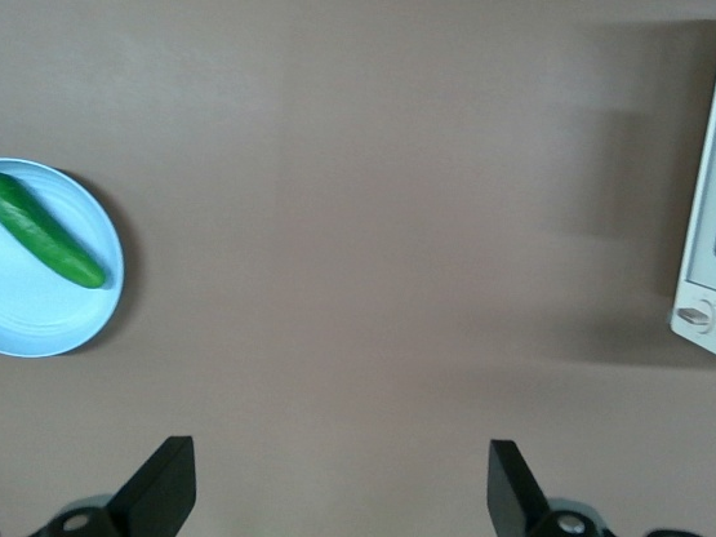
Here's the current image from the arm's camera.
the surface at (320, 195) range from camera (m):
0.586
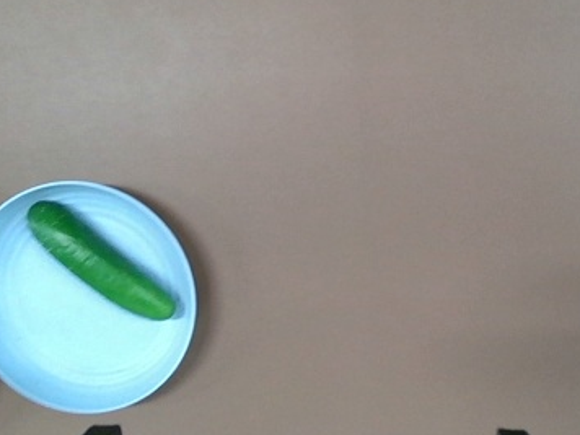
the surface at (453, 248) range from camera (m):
0.590
